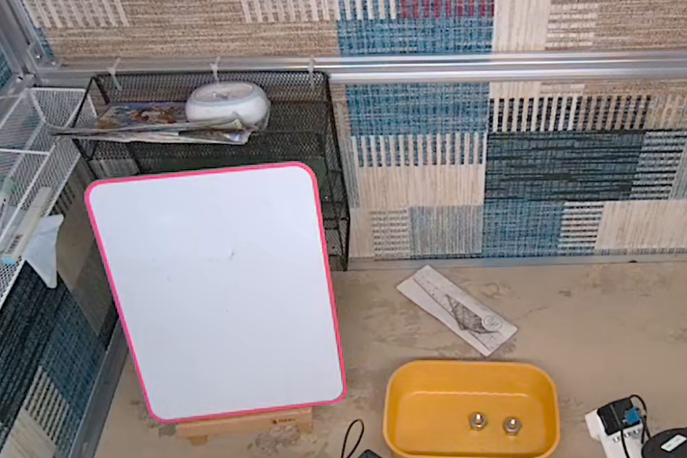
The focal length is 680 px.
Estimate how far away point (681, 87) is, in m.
1.02
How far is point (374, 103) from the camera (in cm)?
102.1
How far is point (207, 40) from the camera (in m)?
0.94
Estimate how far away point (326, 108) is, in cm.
97.9
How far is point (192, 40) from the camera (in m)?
0.93
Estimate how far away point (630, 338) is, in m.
1.12
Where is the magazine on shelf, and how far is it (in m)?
(143, 121), 0.931 m
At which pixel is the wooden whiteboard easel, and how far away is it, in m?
(203, 432), 0.991 m
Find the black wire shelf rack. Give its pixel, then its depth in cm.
(301, 96), 92.6 cm
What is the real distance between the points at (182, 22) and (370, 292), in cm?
50.5
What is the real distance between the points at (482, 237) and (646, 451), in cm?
66.6
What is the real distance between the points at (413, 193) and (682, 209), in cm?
46.8
